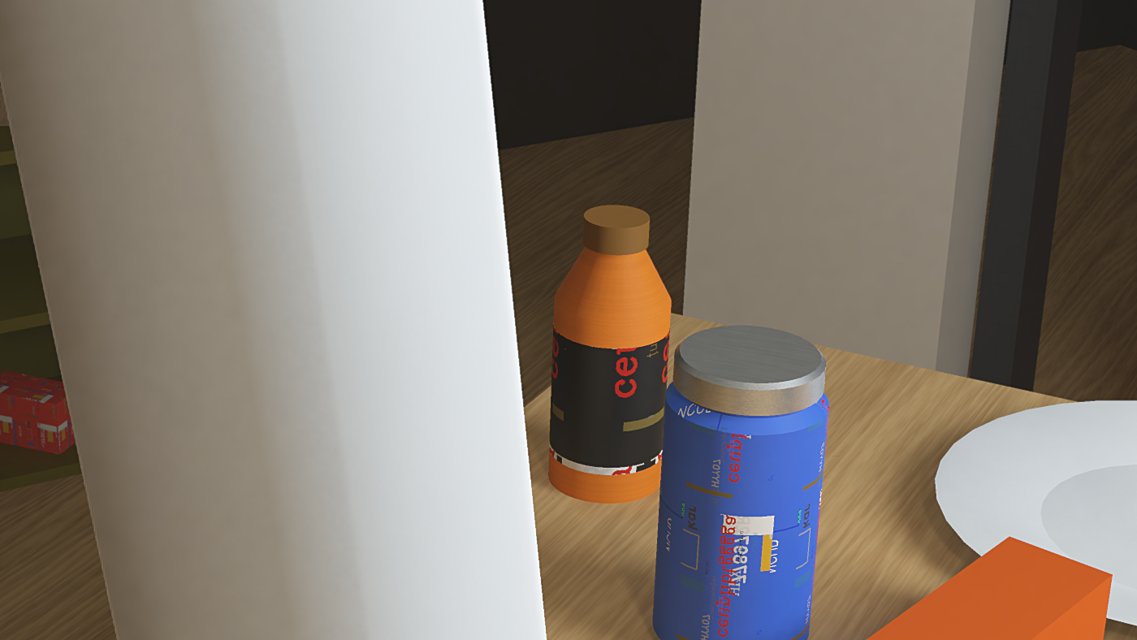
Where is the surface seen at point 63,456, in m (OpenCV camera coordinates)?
(-0.660, 0.178, 2.954)

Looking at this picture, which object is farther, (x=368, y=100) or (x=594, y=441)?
(x=594, y=441)

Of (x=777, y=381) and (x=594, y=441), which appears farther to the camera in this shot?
(x=594, y=441)

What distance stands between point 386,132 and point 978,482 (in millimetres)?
758

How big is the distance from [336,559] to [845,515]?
0.705 metres

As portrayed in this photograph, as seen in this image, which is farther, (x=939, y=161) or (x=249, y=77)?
(x=939, y=161)

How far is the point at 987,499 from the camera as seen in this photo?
3.433 ft

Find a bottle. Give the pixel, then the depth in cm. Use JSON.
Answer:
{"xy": [609, 364], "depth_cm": 102.5}

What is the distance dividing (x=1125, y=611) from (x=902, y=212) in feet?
5.626

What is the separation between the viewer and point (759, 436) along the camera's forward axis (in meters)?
0.874

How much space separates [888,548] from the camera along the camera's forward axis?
1023 millimetres

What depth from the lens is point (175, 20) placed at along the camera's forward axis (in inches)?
12.74

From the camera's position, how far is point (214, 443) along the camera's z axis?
0.357m

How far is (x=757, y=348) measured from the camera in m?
0.900

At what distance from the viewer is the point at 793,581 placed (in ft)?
2.980

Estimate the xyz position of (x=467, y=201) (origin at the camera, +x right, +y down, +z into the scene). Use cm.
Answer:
(-1.6, -1.9, 36.2)

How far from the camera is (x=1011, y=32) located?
8.724ft

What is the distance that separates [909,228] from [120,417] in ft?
7.651
